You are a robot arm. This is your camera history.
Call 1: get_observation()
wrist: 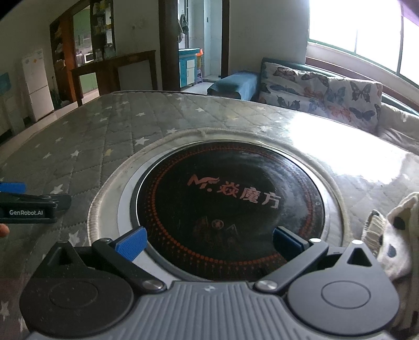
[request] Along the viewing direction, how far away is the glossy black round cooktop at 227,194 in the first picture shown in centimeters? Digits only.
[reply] 22.4
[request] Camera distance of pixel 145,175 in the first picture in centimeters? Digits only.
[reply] 24.9
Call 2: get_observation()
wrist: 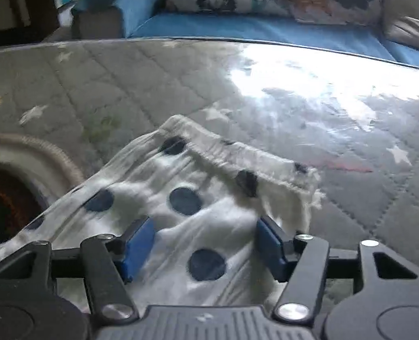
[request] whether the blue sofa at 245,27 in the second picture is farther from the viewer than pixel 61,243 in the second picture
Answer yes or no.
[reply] yes
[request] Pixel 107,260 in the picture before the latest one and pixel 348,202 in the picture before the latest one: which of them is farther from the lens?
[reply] pixel 348,202 in the picture before the latest one
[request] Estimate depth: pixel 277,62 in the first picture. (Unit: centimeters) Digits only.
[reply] 146.1
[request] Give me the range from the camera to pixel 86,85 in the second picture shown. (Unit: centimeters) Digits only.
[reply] 26.3
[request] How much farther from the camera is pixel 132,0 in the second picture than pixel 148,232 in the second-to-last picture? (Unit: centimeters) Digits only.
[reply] 81.2
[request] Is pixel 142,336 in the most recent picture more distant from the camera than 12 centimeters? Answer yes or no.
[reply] no
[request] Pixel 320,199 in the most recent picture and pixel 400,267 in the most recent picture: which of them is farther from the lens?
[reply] pixel 320,199 in the most recent picture
